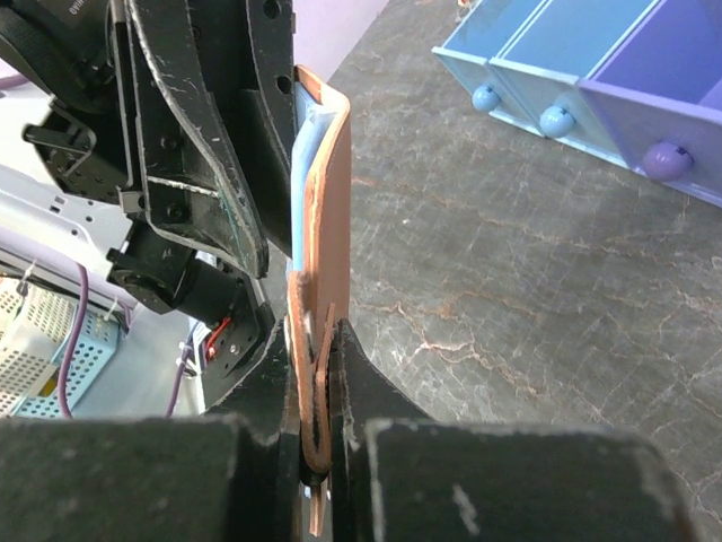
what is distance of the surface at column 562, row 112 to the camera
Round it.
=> Seen from the camera, the surface at column 562, row 112 lies at a depth of 29cm.
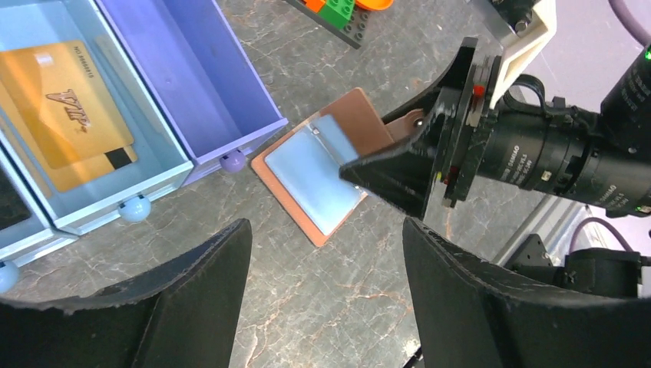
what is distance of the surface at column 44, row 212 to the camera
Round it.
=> Seen from the camera, the surface at column 44, row 212 lies at a depth of 17cm.
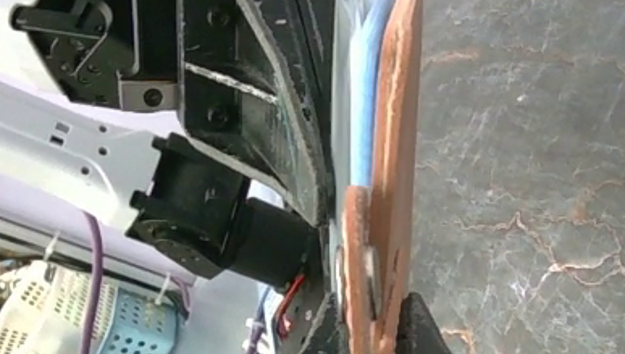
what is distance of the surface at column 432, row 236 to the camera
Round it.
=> Seen from the camera, the surface at column 432, row 236 lies at a depth of 42cm.
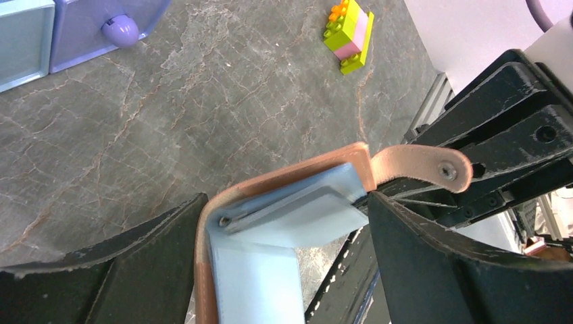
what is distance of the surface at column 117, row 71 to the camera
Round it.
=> Seen from the camera, the surface at column 117, row 71 lies at a depth of 20cm.
